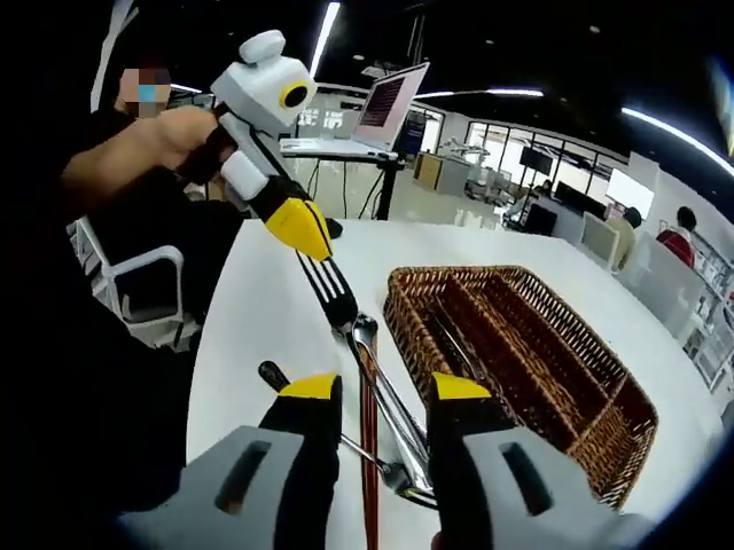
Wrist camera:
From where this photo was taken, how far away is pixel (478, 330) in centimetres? 24.2 cm
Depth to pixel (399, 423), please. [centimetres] 16.9 cm
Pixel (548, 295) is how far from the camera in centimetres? 30.7 cm
